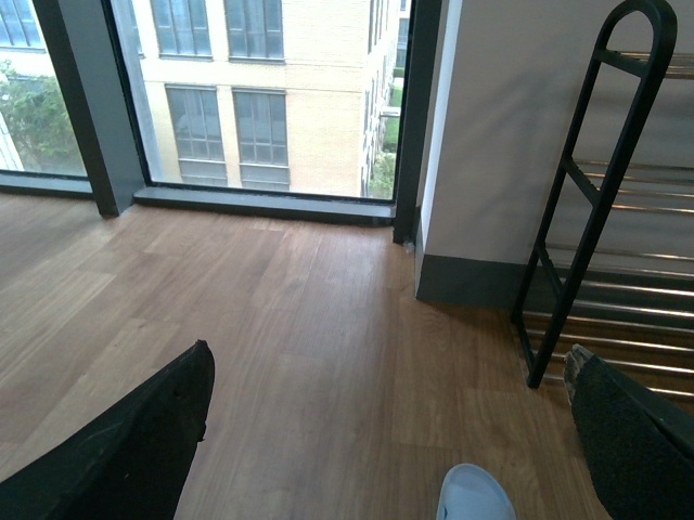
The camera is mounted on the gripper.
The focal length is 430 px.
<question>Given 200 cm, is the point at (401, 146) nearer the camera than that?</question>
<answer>yep</answer>
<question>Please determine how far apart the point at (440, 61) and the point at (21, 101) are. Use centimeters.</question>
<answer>~132 cm</answer>
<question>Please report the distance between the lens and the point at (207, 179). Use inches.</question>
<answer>~58 in</answer>
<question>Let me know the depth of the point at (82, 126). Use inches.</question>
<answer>~47 in</answer>
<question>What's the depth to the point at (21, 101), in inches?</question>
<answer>~54 in</answer>
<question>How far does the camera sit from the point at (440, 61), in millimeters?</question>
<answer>~910 mm</answer>
